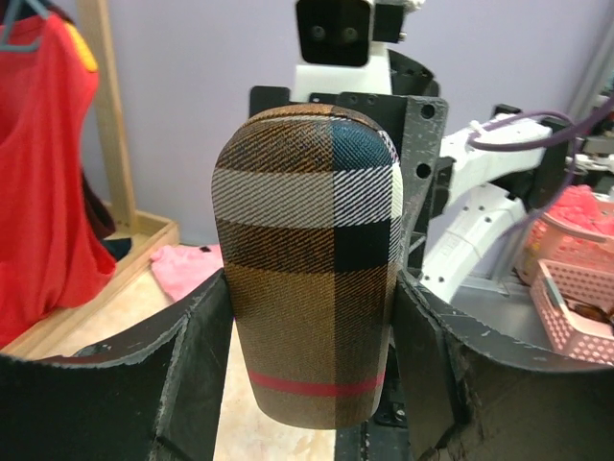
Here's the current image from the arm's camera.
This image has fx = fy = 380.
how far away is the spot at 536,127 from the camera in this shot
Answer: Approximately 433 mm.
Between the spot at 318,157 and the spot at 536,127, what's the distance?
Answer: Approximately 431 mm.
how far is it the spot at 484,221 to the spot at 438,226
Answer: Approximately 284 mm.
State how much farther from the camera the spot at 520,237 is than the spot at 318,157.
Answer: Approximately 692 mm.
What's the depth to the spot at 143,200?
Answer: Approximately 860 mm.
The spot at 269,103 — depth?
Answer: Approximately 208 mm.
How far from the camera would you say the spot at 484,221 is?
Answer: Approximately 505 mm.
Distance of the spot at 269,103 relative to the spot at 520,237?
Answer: Approximately 759 mm.
